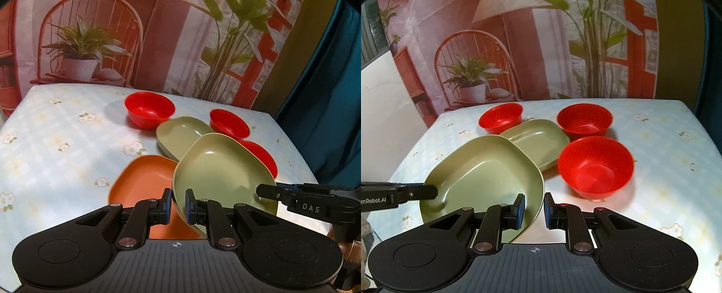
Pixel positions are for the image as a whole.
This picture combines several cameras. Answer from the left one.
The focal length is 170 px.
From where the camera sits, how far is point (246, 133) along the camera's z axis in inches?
16.47

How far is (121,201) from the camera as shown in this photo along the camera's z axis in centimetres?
23.7

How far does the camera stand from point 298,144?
0.57 meters

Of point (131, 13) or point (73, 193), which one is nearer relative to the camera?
point (73, 193)

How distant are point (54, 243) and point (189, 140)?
36.0cm

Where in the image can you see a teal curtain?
[327,102]

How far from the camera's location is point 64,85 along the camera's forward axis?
42.7 centimetres

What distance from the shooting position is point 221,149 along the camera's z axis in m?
0.23

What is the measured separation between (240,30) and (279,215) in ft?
1.91

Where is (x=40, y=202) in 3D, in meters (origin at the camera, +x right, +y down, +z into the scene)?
(-0.218, 0.080, 0.196)

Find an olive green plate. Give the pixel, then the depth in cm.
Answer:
(222, 173), 21.9 cm

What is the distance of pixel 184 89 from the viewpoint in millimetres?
622

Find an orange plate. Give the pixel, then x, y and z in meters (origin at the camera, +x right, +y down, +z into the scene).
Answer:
(146, 180), at (-0.051, 0.048, 0.281)

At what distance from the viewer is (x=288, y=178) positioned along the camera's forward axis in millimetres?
408

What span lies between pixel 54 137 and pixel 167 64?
436mm

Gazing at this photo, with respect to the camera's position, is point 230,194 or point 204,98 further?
point 204,98

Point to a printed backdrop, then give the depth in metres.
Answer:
[158,45], 0.480 metres

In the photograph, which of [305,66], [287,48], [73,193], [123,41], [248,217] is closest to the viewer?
[248,217]

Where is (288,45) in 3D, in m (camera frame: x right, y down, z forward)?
(0.478, -0.457, 0.494)

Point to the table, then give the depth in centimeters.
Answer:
(56, 139), 28.5 centimeters

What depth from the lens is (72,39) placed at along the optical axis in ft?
1.30

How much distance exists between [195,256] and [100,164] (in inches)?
10.80
